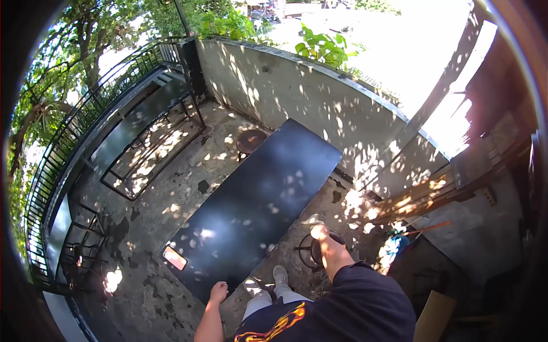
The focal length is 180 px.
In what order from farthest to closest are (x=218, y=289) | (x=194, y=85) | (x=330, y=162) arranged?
1. (x=194, y=85)
2. (x=330, y=162)
3. (x=218, y=289)

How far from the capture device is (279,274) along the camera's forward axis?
125.0cm

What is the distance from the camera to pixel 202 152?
5.948 feet

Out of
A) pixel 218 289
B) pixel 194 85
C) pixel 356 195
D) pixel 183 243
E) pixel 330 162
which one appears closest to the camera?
pixel 218 289

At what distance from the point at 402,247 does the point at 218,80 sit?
266.9 cm

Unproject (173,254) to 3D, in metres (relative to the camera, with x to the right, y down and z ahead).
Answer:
(-0.541, 0.431, 0.756)

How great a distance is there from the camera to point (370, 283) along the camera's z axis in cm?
21.6

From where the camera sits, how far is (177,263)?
29.29 inches

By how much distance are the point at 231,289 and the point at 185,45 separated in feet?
7.41

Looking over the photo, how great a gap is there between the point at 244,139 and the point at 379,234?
156.7cm

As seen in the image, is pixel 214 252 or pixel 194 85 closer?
pixel 214 252

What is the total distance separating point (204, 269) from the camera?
2.530 ft

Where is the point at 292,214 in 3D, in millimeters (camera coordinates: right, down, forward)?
(94, 219, 949)

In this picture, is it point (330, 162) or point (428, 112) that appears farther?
point (330, 162)

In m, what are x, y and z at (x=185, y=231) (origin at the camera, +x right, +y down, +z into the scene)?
(-0.487, 0.310, 0.838)

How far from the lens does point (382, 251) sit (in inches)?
54.92

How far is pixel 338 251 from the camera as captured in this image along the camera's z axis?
48.9 cm

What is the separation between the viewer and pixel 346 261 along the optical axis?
1.376 ft

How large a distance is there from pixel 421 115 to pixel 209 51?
1.89m

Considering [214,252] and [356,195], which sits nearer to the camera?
[214,252]

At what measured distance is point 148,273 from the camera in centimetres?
114.1

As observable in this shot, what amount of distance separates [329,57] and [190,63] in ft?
4.99

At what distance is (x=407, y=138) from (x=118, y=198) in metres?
2.80
